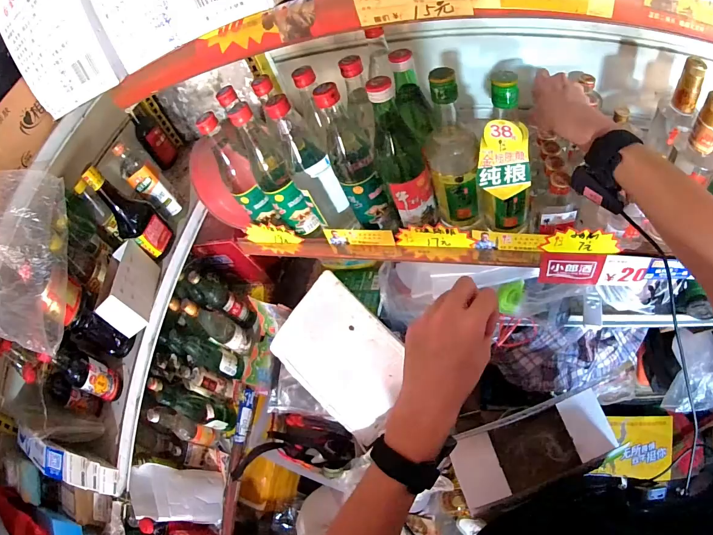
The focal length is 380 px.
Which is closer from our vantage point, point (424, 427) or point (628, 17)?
point (628, 17)

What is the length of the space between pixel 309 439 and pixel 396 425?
63.5 centimetres

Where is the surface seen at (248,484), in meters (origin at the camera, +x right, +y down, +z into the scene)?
(-0.388, 0.674, 1.024)

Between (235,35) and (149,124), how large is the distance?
0.878 m

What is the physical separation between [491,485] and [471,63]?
791 mm

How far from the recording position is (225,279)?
1.195 meters

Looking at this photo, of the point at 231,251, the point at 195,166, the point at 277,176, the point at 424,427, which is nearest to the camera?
the point at 424,427

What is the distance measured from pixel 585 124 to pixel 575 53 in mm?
313

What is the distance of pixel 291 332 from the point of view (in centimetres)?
85.4

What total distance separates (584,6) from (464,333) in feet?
0.947

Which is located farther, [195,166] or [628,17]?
[195,166]

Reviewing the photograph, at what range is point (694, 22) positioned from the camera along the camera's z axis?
0.146 m

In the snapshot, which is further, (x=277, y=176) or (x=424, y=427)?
(x=277, y=176)

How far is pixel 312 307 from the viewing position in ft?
2.708

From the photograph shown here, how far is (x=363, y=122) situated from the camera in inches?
18.65

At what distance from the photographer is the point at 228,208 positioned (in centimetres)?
86.4

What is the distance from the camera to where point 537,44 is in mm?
504

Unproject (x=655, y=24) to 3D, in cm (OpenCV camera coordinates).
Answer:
(20.6, -18.9, 16.6)

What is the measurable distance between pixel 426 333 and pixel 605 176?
10.03 inches

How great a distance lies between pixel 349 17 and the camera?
25.9cm

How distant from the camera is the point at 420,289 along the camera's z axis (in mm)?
705

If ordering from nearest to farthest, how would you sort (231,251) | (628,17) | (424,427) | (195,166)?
(628,17)
(424,427)
(195,166)
(231,251)

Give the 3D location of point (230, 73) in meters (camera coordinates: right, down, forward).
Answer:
(-0.358, -0.489, 0.846)
